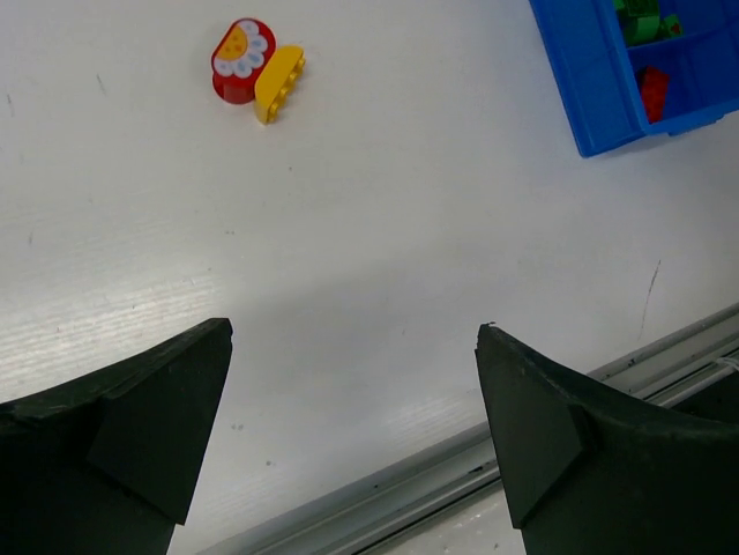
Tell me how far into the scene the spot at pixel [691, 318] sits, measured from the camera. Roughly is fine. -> 53 cm
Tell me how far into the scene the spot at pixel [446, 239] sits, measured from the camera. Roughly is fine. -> 44 cm
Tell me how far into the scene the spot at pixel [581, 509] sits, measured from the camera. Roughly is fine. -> 8 cm
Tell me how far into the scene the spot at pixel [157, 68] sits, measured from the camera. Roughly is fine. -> 37 cm
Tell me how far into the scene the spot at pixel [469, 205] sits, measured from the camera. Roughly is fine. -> 45 cm
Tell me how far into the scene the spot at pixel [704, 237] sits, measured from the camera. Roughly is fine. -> 55 cm
